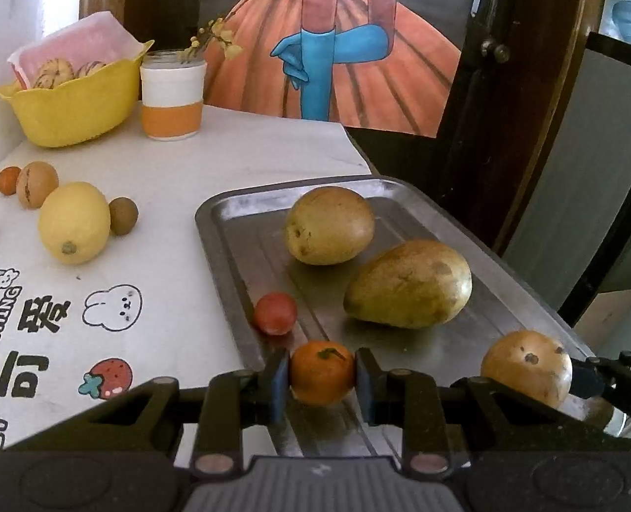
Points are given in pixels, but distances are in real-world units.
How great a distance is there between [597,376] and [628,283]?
2.230 feet

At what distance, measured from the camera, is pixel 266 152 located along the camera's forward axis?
1.344ft

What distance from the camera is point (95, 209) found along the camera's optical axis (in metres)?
0.209

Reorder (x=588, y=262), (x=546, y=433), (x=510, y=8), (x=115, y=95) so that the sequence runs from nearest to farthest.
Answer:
1. (x=546, y=433)
2. (x=115, y=95)
3. (x=588, y=262)
4. (x=510, y=8)

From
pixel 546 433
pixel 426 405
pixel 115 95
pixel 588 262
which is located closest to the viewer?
pixel 546 433

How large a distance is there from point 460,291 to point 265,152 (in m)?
0.295

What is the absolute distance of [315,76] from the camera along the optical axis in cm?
72.3

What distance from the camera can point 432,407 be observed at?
0.080 metres

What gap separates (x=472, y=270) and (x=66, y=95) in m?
0.431

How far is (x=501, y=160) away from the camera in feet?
2.611

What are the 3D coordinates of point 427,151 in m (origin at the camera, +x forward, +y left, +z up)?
(0.893, -0.290, 0.273)

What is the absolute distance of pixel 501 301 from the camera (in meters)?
0.241

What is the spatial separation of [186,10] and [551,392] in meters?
0.802

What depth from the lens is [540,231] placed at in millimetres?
693

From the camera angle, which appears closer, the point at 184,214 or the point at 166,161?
the point at 184,214

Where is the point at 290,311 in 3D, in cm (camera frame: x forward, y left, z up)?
(19.5, 1.3, -3.0)

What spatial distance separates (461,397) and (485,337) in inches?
5.60

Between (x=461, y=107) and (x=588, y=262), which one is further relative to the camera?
(x=461, y=107)

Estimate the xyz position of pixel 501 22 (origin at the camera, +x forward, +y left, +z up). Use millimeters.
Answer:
(678, -450, 579)

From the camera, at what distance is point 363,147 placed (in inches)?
33.76

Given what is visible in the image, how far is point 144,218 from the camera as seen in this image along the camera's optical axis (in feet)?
0.900

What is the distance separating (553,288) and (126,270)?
0.764 meters
